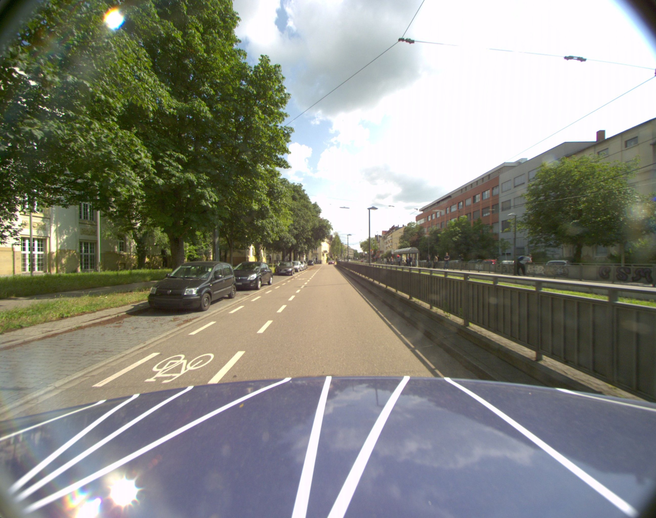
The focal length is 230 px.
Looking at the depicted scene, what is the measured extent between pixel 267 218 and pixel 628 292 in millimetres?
20191

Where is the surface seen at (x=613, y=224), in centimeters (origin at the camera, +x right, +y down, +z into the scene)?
(2158, -283, 1747)

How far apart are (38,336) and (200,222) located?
7.45 meters

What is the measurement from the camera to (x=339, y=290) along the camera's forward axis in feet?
38.9

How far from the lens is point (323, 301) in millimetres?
9043

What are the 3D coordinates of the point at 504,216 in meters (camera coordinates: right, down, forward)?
(39.04, -10.17, 51.48)

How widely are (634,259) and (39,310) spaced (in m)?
37.3

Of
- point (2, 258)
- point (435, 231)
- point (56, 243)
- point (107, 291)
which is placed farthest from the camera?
point (435, 231)

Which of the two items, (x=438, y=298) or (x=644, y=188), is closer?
(x=438, y=298)

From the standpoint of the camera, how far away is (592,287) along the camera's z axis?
10.0m

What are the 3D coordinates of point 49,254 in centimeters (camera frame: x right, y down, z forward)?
(-2515, -60, 2073)

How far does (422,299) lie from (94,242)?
33513mm

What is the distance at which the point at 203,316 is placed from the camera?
23.2 feet

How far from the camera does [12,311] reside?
7.00m

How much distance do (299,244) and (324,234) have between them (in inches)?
197

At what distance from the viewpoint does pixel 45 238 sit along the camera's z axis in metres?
20.4

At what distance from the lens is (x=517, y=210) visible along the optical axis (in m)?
47.7

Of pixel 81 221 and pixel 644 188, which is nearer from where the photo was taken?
pixel 81 221

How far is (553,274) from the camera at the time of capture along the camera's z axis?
14265 mm

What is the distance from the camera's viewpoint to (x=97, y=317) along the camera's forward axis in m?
6.55

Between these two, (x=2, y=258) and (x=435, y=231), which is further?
(x=435, y=231)

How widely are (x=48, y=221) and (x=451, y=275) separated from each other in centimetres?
3677

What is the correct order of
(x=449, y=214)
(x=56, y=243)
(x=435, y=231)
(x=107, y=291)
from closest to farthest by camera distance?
(x=107, y=291) < (x=56, y=243) < (x=435, y=231) < (x=449, y=214)
